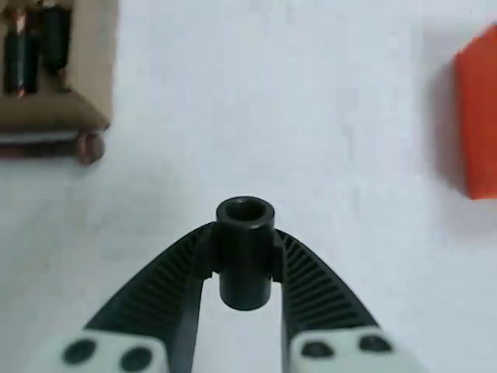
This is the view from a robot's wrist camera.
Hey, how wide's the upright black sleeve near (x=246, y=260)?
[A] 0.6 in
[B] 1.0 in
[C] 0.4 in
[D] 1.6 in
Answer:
[B] 1.0 in
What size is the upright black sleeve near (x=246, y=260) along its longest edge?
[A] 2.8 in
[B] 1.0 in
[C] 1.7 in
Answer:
[C] 1.7 in
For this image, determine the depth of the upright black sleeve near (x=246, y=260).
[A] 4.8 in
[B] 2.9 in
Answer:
[A] 4.8 in
